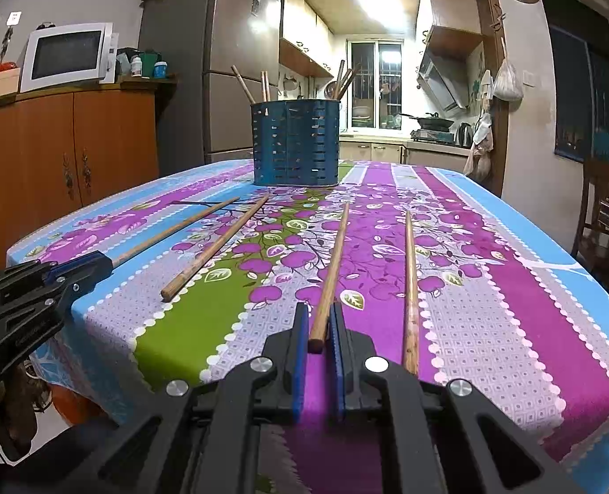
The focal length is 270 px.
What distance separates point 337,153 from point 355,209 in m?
0.15

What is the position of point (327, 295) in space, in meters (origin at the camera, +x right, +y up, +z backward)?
(0.012, -0.026, -0.145)

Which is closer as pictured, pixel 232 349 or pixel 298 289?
pixel 232 349

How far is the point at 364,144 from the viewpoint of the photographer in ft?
9.89

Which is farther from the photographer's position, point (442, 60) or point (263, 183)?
point (442, 60)

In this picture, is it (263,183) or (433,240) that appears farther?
(263,183)

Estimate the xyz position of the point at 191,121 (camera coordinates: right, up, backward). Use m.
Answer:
(-0.480, 0.527, -0.988)

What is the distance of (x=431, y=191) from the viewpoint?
1.325 ft

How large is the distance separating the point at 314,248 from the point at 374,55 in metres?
3.91

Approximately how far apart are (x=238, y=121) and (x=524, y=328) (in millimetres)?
1239

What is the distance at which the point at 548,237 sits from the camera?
0.23 meters

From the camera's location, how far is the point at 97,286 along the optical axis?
0.517ft

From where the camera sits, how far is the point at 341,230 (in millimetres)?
241

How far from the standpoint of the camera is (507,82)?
3.063 feet

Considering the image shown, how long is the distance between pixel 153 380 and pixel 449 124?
249.7cm

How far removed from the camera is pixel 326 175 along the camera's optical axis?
1.358 ft

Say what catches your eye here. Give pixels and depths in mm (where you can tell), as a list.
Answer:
- blue slotted utensil holder [294,145]: 399 mm
- tall fridge [225,64]: 928 mm
- orange cabinet [65,150]
- microwave [66,55]
- wooden chair [604,174]

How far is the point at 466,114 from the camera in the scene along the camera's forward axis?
6.046 ft
